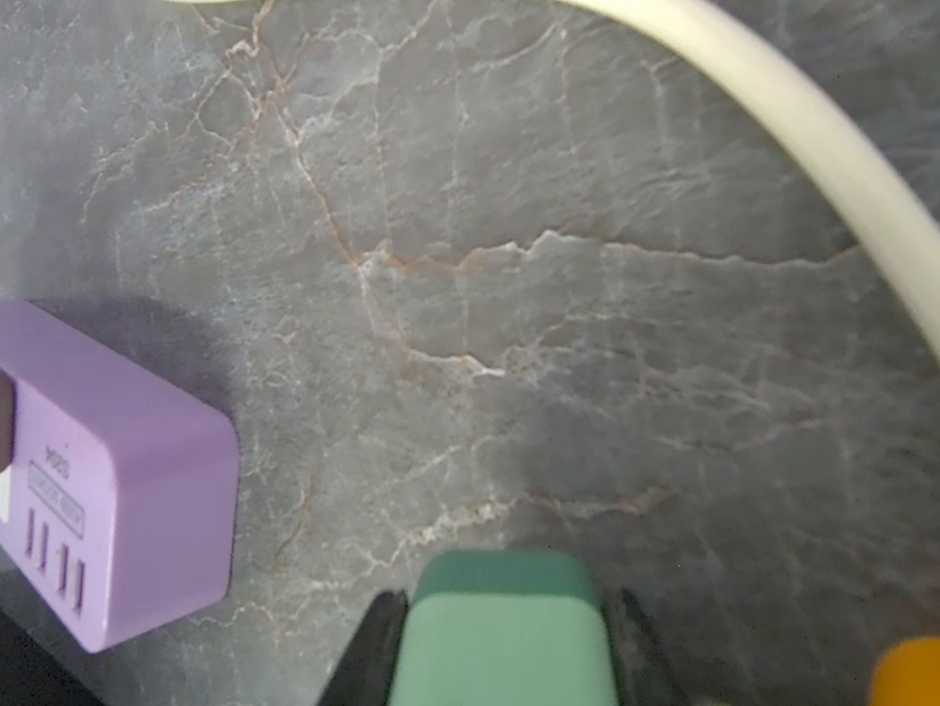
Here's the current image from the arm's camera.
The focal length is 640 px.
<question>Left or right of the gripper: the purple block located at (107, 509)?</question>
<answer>The answer is left.</answer>
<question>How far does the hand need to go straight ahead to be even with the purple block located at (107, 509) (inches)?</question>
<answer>1.8 in from the fingertips.</answer>
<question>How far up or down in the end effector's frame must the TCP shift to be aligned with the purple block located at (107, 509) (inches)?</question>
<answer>It's 0.9 in down in the gripper's frame.</answer>
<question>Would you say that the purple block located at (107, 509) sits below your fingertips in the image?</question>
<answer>No.</answer>
